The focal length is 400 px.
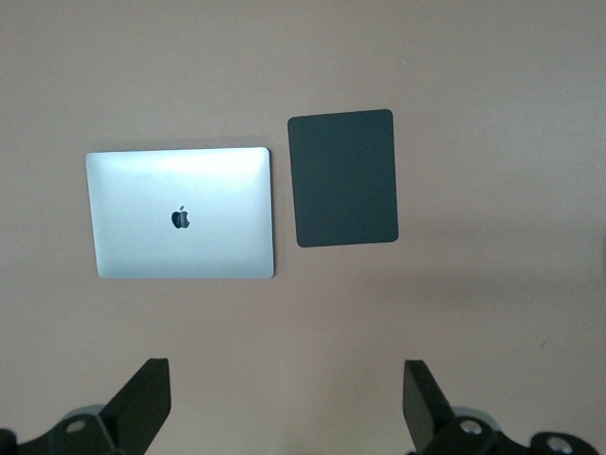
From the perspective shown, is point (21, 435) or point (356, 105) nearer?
point (356, 105)

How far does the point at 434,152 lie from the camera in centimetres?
61.3

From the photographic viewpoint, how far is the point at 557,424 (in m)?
0.66

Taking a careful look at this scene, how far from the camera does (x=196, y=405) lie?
0.71 metres

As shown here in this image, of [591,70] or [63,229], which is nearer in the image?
[591,70]

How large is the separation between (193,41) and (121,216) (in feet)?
1.00

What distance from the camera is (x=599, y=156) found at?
59.3 centimetres

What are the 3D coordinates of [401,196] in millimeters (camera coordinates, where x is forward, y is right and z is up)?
(627, 155, 48)

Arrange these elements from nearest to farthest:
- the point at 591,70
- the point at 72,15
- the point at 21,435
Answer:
the point at 591,70
the point at 72,15
the point at 21,435

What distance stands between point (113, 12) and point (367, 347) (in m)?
0.68

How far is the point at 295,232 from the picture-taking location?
0.65 m

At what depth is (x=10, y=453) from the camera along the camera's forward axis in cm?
9.9

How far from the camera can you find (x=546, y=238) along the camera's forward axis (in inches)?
24.30

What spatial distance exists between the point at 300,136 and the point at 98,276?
0.42 meters

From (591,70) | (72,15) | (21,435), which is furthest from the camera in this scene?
(21,435)

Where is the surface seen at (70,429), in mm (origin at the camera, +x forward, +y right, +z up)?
(103, -60, -52)

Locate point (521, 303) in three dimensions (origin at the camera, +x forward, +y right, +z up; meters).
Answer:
(0.635, 0.355, -0.124)

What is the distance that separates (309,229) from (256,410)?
0.34 m

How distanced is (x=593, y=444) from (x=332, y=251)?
0.55 metres

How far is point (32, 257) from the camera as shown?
69.6cm

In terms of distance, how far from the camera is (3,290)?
709 millimetres

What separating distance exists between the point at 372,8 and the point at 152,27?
340mm
